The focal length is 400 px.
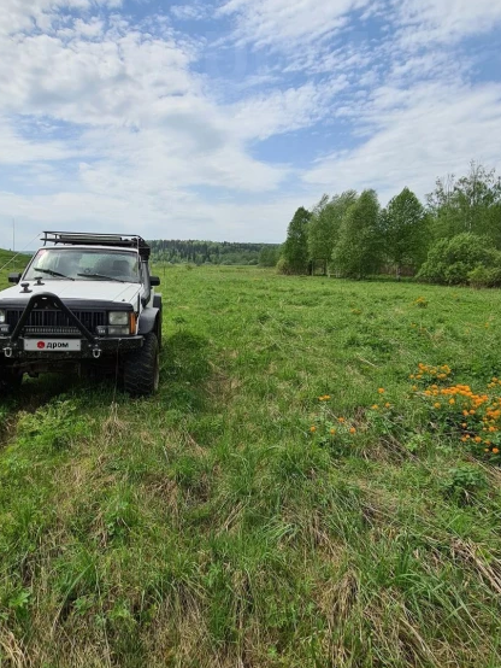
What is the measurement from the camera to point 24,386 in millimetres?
5276

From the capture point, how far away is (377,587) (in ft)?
7.88

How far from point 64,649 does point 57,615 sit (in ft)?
0.53

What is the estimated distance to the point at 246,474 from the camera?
135 inches

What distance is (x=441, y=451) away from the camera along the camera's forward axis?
152 inches

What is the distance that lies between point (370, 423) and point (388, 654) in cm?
239

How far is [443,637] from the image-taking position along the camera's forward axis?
2231 millimetres

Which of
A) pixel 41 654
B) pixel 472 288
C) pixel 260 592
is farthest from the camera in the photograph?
pixel 472 288

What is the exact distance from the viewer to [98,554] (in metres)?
2.48

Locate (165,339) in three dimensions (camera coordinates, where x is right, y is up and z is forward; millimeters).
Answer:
(-1903, -113, 8611)

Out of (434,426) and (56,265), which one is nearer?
(434,426)

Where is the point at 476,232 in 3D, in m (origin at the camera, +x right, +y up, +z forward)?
(23.27, 10.77, 44.91)

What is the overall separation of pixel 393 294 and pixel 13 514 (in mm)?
19299

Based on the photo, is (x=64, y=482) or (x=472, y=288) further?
(x=472, y=288)

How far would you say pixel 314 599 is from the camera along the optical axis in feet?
7.84

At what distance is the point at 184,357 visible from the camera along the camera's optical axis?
720cm

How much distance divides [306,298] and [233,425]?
12.7 meters

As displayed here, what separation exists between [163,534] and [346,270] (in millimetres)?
41490

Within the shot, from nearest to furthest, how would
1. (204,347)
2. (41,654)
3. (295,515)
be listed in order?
1. (41,654)
2. (295,515)
3. (204,347)

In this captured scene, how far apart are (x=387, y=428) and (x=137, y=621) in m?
2.90

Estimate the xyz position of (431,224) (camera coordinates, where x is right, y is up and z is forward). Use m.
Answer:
(18.68, 11.54, 44.39)

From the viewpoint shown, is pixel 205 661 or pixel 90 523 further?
pixel 90 523

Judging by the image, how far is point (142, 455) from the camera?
3621 millimetres
